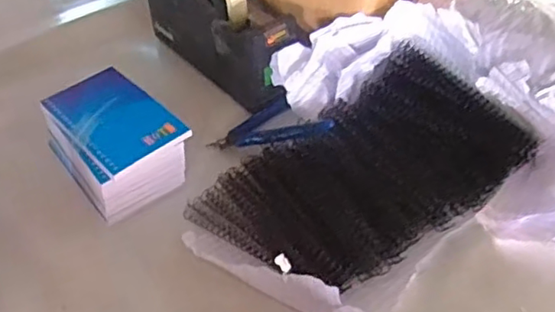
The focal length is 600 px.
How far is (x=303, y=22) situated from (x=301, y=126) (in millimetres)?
123

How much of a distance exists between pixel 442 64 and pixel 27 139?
43.2cm

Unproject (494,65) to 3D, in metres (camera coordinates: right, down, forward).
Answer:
(0.194, -0.081, 0.544)

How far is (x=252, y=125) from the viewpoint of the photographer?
0.595m

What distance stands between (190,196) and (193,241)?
0.048m

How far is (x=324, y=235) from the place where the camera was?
0.503 m

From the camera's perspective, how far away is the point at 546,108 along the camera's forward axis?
0.521 m

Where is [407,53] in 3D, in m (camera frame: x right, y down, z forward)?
(0.128, -0.102, 0.597)

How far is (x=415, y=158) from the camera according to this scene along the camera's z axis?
551mm

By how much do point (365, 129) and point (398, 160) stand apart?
4.5 cm

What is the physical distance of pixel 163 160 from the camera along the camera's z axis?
51.7 cm

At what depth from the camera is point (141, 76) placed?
0.662 metres

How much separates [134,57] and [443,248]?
1.298 ft

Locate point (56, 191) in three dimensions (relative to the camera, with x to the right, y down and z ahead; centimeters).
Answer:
(-21.0, 3.4, 55.9)

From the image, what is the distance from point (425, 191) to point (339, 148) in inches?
3.39

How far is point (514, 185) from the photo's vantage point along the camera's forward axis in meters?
0.518

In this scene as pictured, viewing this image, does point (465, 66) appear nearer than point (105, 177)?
No

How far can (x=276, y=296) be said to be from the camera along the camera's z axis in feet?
1.524

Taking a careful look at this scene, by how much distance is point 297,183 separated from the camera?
539 mm
